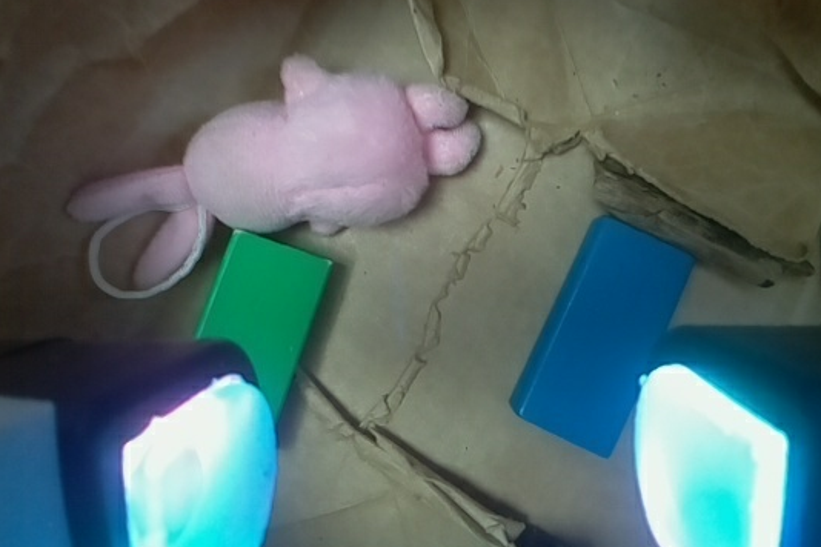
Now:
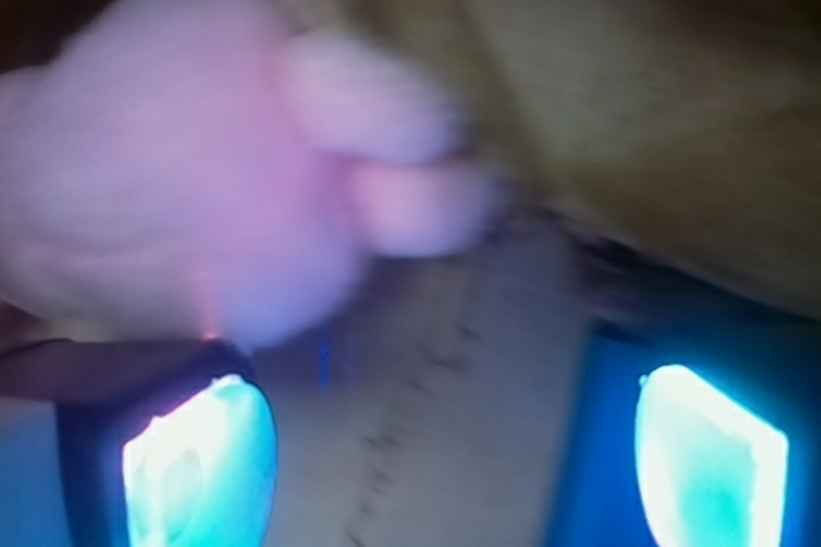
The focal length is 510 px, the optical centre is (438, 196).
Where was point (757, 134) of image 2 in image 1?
[719, 122]
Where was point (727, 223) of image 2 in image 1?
[684, 167]
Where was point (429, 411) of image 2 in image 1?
[487, 243]
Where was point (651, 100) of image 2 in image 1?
[657, 90]
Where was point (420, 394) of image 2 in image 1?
[484, 232]
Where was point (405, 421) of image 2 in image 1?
[472, 246]
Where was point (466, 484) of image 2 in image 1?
[500, 289]
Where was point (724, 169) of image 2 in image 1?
[692, 138]
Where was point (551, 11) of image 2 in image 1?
[606, 26]
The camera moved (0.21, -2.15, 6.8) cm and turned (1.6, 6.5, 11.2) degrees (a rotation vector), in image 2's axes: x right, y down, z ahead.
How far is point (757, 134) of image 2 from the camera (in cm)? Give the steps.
In image 1: (719, 122)
Lens distortion: too large to triangulate
Estimated depth ≈ 9.5 cm
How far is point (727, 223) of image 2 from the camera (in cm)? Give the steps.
In image 1: (684, 167)
Lens distortion: small
Corrected for the turn = (684, 167) rotated by (-1.6, -6.5, -11.2) degrees = (608, 143)
Disparity in x = 608 − 727 = -119 px
Pixels from centre = 608 − 438 = 170 px
Depth = (focal length × move right − pixels from centre × move ahead) / disparity = (510 × 0.21 − 170 × 6.8) / (-119) = (107.1 − 1156) / (-119) = -1048.9 / (-119) = 8.8 cm
